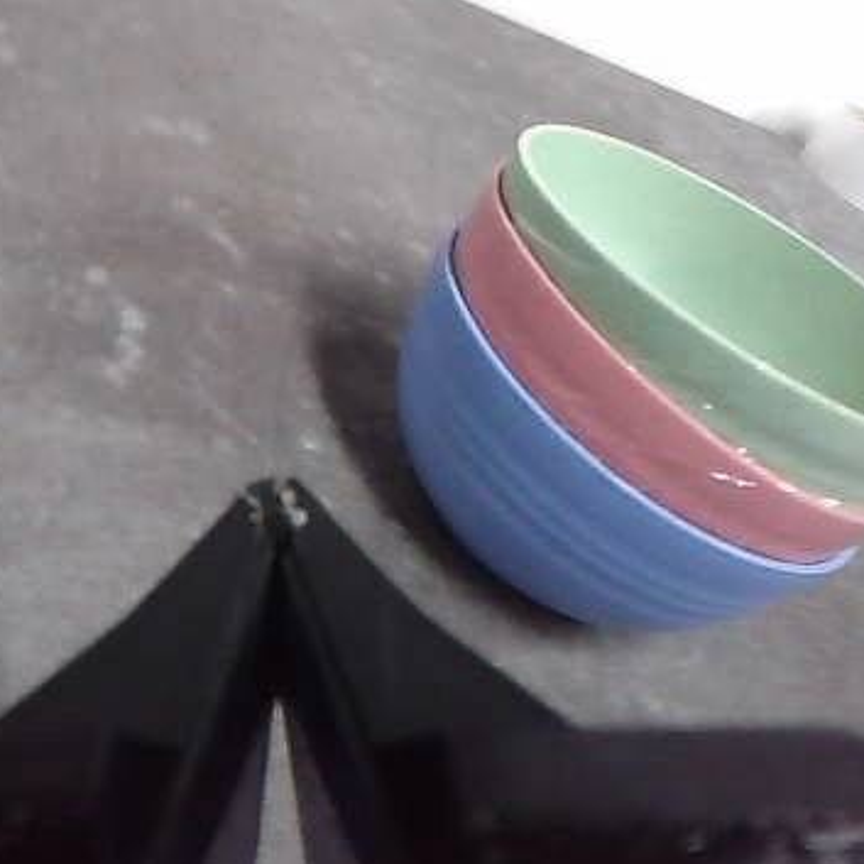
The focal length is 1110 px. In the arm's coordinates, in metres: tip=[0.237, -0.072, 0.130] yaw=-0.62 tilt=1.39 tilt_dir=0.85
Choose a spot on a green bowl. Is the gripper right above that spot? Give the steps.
Green bowl: pixel (735, 304)
Where the gripper would land: below the image
Error right in the image ≈ 0.198 m
Error up in the image ≈ 0.229 m
Image right, in the arm's axes = (cos(yaw), sin(yaw)) = (cos(-0.62), sin(-0.62)) = (0.814, -0.581)
Image up, in the arm's axes = (-sin(yaw), cos(yaw)) = (0.581, 0.814)
Move = error right · image right + error up · image up = 0.198 · (0.814, -0.581) + 0.229 · (0.581, 0.814) = (0.294, 0.071) m
Target = tip + move = (0.237, -0.072) + (0.294, 0.071) = (0.531, -0.001) m
Length of the move = √(0.294² + 0.071²) = 0.302 m
Lined up (within 0.02 m)? 0.302 ≥ 0.02, so no
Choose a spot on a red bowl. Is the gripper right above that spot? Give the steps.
Red bowl: pixel (625, 414)
Where the gripper would land: below the image
Error right in the image ≈ 0.111 m
Error up in the image ≈ 0.115 m
Image right, in the arm's axes = (cos(yaw), sin(yaw)) = (cos(-0.62), sin(-0.62)) = (0.814, -0.581)
Image up, in the arm's axes = (-sin(yaw), cos(yaw)) = (0.581, 0.814)
Move = error right · image right + error up · image up = 0.111 · (0.814, -0.581) + 0.115 · (0.581, 0.814) = (0.157, 0.029) m
Target = tip + move = (0.237, -0.072) + (0.157, 0.029) = (0.394, -0.043) m
Length of the move = √(0.157² + 0.029²) = 0.160 m
Lined up (within 0.02 m)? 0.160 ≥ 0.02, so no
